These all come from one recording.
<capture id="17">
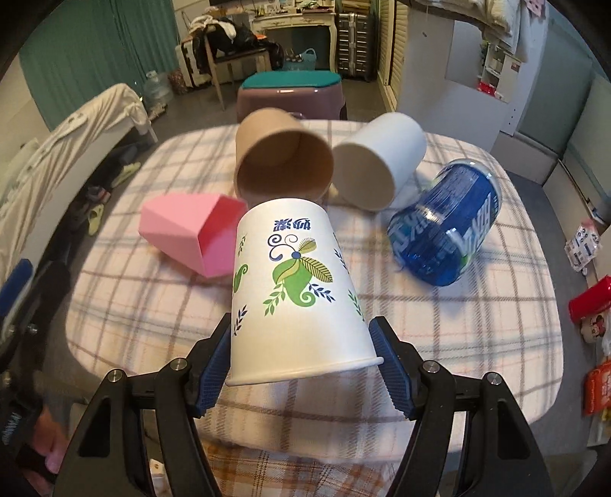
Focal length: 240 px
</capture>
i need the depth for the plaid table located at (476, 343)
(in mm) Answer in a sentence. It's roughly 145 mm from the lens.
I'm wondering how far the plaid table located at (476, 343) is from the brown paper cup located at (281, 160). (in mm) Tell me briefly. roughly 267 mm
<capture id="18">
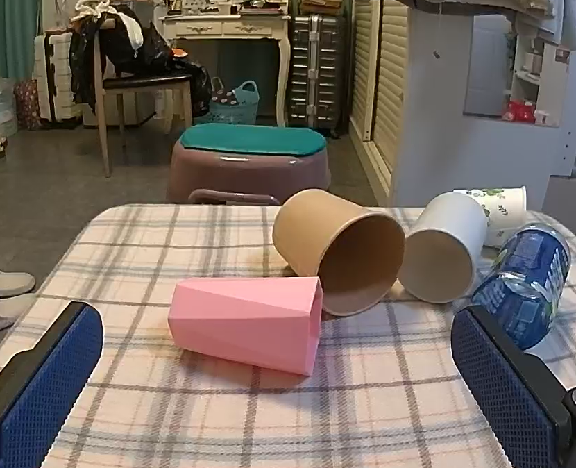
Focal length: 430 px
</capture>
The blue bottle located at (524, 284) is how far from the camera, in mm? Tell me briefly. About 268 mm from the camera.
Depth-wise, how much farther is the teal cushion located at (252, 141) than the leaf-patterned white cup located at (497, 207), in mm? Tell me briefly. About 472 mm further away.
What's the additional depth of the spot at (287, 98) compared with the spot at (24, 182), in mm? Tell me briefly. About 609 mm.
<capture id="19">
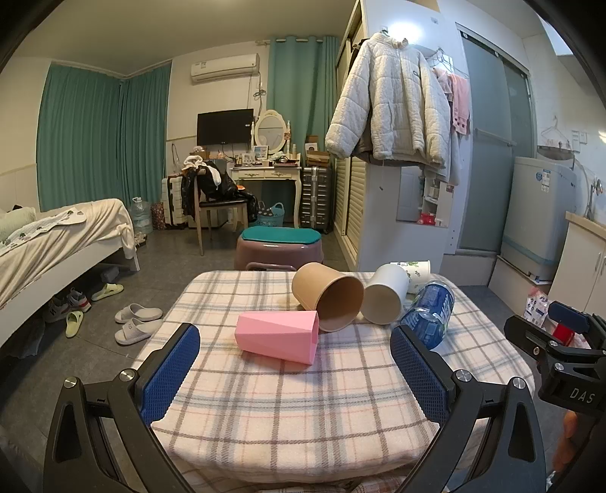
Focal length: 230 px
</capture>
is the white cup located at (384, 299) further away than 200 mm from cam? yes
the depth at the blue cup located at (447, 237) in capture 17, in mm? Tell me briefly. Roughly 126 mm from the viewpoint.
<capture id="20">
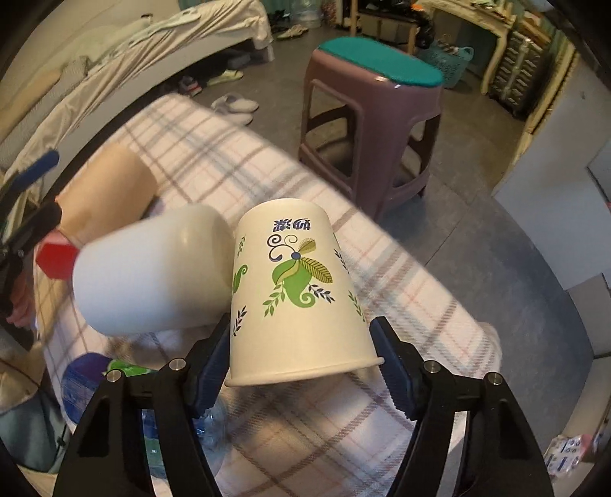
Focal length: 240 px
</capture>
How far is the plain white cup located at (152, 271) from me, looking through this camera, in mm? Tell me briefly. Around 98 mm.
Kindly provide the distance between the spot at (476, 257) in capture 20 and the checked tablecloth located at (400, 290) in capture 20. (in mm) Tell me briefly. Approximately 771 mm.
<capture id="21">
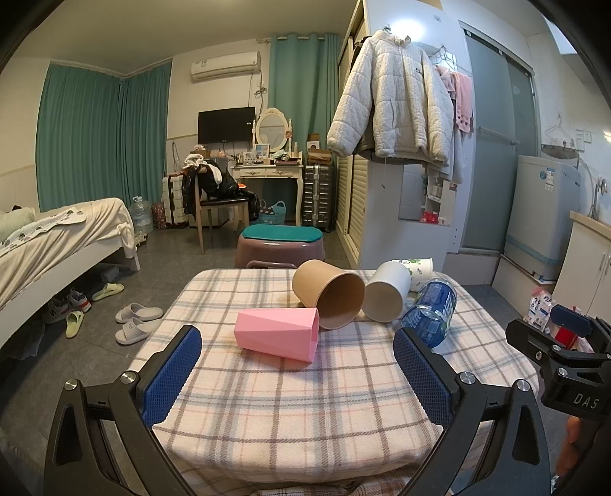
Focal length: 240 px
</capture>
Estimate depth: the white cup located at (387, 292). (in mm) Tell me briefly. Roughly 323 mm.
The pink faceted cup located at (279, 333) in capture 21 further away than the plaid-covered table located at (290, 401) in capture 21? yes
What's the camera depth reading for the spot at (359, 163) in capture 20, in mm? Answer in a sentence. It's 543 mm away.
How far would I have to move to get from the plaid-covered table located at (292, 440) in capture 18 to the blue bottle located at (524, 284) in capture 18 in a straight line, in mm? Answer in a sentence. It comes to 187 mm.
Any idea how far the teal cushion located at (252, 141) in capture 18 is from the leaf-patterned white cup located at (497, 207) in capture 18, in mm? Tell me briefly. Somewhere around 578 mm.
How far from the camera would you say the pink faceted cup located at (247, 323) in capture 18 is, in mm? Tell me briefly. About 260 mm from the camera.
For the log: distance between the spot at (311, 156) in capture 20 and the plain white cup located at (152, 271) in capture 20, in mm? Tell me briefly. About 721 mm, straight-line.
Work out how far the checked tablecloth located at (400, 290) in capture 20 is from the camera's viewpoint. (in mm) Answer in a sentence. That's 148 mm.
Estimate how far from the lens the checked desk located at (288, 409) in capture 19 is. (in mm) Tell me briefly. About 208 mm from the camera.
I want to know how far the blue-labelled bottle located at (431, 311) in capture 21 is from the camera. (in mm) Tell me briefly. Looks like 257 mm.
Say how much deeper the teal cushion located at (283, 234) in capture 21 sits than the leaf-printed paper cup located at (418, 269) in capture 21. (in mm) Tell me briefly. 491 mm.
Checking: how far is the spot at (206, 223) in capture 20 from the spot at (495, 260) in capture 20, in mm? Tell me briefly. Just about 951 mm.
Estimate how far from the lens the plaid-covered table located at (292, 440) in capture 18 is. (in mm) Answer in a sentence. I'd say 236 mm.
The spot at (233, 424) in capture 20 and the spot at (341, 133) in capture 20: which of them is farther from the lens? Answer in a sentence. The spot at (341, 133) in capture 20 is the more distant one.
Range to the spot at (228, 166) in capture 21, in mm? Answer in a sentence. Its depth is about 2440 mm.
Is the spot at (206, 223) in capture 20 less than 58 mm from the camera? no
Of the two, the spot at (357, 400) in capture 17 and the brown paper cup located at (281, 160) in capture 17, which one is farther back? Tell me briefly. Probably the brown paper cup located at (281, 160) in capture 17.
